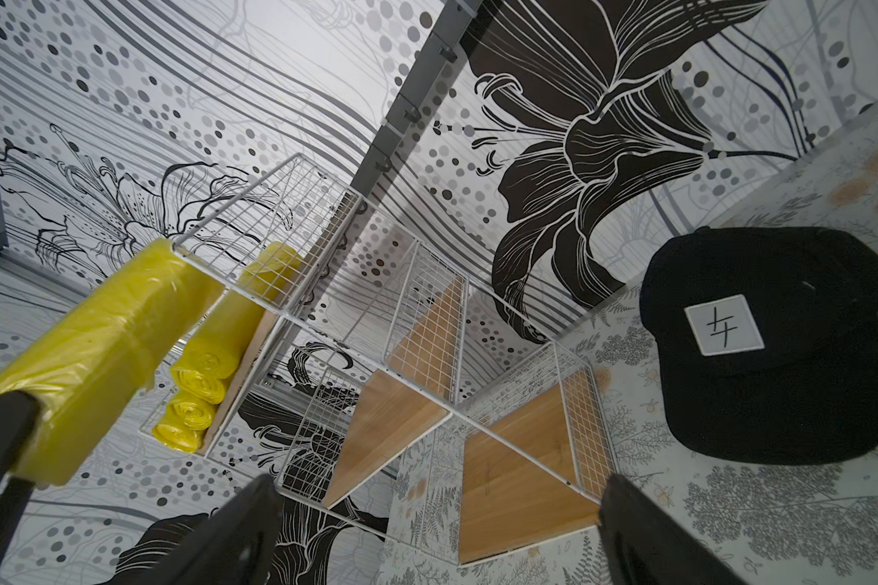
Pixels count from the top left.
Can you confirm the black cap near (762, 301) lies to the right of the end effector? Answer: Yes
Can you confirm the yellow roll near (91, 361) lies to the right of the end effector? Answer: No
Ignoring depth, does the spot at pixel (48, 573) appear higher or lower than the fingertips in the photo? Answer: Lower
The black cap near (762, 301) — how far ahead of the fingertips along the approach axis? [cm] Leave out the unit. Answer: 20.3
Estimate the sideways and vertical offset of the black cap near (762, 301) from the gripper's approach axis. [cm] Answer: right by 28.2, down by 4.5
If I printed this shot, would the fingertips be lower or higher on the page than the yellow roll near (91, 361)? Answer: Lower
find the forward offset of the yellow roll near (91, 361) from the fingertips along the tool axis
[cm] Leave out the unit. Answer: 9.5
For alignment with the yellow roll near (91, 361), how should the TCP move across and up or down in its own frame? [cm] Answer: left by 20.3, down by 2.9
